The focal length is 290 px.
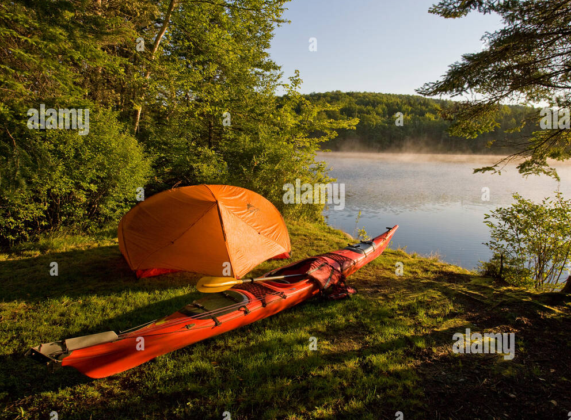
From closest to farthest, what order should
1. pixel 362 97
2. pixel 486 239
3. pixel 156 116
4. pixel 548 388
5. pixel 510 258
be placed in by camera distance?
pixel 548 388 → pixel 510 258 → pixel 486 239 → pixel 156 116 → pixel 362 97

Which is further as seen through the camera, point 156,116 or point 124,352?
point 156,116

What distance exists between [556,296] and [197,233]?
7.44 meters

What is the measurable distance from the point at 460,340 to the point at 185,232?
559cm

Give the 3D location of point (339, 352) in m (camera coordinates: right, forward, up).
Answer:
(0.82, 4.19, -2.11)

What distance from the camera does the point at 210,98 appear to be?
1269 cm

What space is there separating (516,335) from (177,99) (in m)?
13.5

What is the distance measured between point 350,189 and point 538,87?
1775 centimetres

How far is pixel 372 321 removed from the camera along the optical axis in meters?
5.03

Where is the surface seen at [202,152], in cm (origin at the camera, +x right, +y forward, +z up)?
(-325, 1225, 229)

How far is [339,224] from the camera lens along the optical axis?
14.9 meters

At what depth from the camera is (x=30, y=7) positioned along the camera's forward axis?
198 inches

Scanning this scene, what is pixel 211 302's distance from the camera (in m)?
4.90

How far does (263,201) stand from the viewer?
26.5ft

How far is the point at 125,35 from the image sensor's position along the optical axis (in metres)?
6.16

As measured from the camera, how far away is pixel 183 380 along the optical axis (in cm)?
370

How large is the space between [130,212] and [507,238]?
969 cm

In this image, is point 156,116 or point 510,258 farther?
point 156,116

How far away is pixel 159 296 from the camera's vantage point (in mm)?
5894

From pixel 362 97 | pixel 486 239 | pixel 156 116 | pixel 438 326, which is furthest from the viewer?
pixel 362 97

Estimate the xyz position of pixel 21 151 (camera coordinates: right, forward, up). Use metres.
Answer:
(-4.32, 5.36, 0.95)

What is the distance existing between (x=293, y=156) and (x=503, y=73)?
26.8 ft

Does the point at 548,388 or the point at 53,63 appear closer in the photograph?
the point at 548,388
